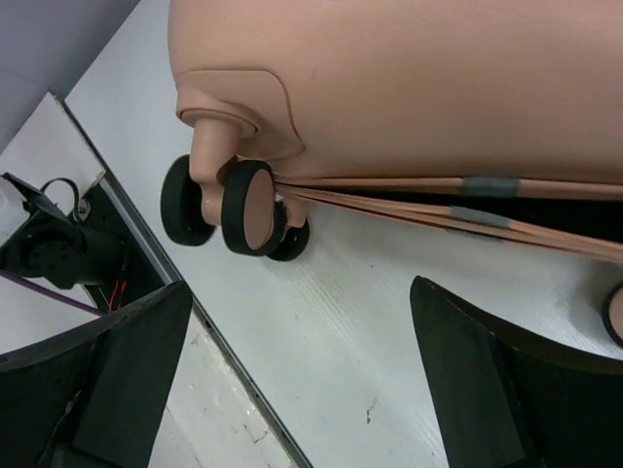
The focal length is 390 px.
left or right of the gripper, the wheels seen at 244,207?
left
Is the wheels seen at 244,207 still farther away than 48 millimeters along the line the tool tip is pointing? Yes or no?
yes
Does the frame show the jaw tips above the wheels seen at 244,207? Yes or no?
no
